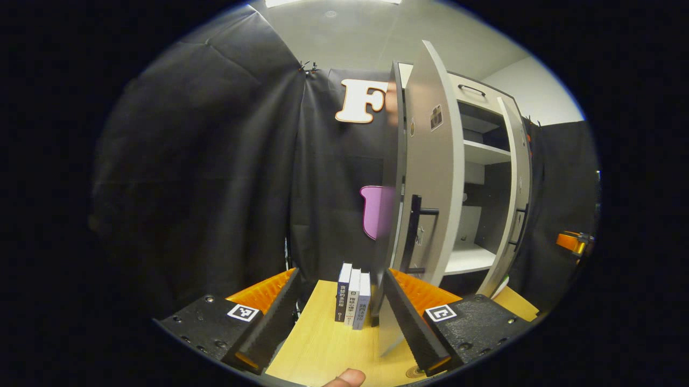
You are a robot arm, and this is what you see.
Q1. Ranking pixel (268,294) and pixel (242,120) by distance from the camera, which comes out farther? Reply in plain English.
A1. Pixel (242,120) lies farther out.

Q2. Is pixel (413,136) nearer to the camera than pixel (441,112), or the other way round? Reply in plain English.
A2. pixel (441,112)

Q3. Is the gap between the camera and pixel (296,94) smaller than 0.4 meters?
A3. nope

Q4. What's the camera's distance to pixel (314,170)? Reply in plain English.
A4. 0.780 meters or so.

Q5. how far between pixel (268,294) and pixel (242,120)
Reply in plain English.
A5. Estimated: 0.510 meters.

